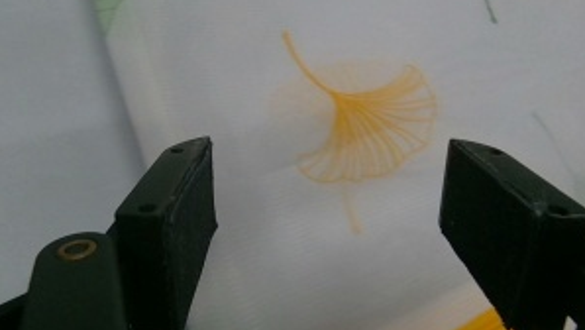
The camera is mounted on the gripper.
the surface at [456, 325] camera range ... 14 centimeters
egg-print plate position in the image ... not in frame
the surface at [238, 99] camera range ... 15 centimeters
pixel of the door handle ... not in the image
